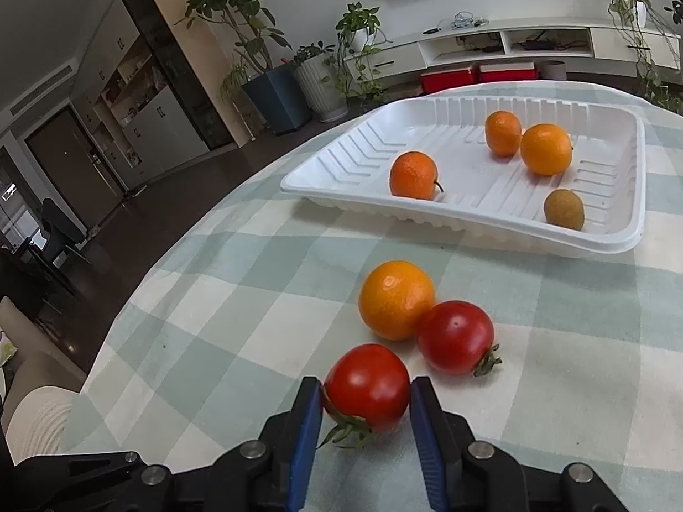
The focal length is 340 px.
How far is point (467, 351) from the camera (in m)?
0.129
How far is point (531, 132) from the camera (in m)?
0.195
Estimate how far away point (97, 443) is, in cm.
19.6
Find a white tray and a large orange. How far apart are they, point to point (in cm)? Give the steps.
White tray: pixel (635, 194), depth ≈ 13.1 cm
Large orange: pixel (397, 299), depth ≈ 15.0 cm
Offset in the image plane ≈ 14.1 cm
Depth offset = 15.0 - 13.1 = 1.9 cm
Total distance = √(offset in the image plane² + depth offset²) = √(14.1² + 1.9²) = 14.2 cm
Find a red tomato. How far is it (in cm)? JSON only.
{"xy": [366, 385], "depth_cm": 11.0}
